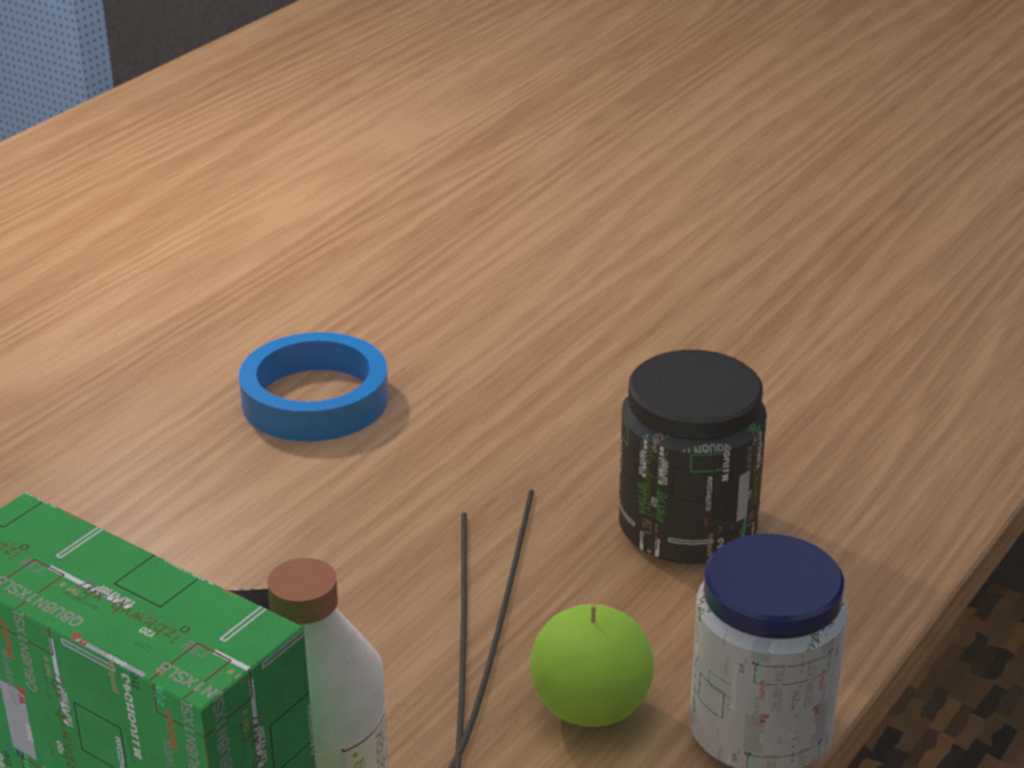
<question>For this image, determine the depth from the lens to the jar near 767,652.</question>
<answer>About 907 mm</answer>
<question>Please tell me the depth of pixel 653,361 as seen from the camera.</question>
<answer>About 1098 mm</answer>
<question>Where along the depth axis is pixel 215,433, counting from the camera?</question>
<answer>About 1224 mm</answer>
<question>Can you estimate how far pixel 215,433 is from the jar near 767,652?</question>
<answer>About 461 mm</answer>
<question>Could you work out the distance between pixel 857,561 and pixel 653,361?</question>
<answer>About 171 mm</answer>
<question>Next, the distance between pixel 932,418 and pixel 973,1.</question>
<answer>About 773 mm</answer>
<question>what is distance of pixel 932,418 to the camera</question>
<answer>About 1233 mm</answer>
